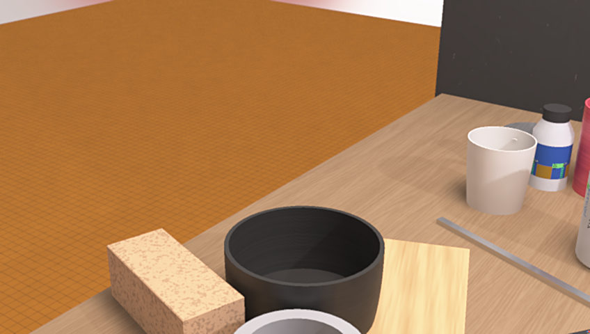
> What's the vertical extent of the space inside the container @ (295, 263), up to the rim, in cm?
6
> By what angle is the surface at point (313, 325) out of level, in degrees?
90
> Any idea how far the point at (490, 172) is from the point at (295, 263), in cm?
24
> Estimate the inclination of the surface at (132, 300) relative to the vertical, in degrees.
0
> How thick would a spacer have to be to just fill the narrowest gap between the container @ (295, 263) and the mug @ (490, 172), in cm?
20
